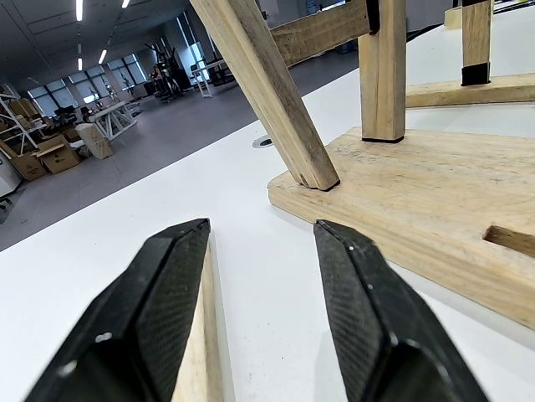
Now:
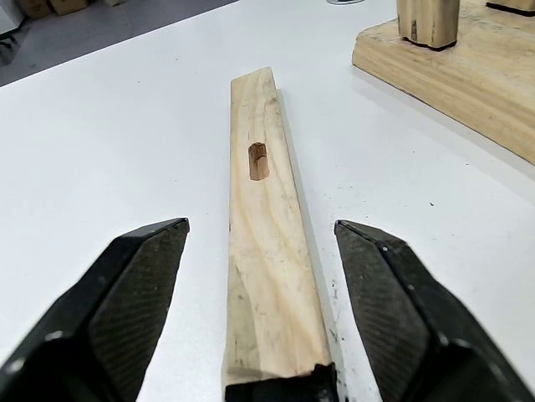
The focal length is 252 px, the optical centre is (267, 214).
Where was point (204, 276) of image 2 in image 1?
out of view
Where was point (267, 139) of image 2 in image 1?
hidden
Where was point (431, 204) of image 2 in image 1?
hidden
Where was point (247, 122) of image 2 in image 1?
hidden
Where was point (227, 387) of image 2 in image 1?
out of view
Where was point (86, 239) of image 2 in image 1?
out of view
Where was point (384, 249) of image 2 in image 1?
on the gripper
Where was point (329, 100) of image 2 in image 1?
[254, 241]
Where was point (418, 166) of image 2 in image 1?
hidden
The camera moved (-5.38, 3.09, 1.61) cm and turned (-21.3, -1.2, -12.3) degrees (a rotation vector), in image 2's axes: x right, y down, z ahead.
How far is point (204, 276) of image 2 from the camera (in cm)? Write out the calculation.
Same point in image 1: out of view, so can't triangulate
Depth: about 13.1 cm
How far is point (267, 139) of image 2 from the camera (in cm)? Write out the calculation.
Same point in image 1: hidden, so can't triangulate
Depth: about 15.4 cm
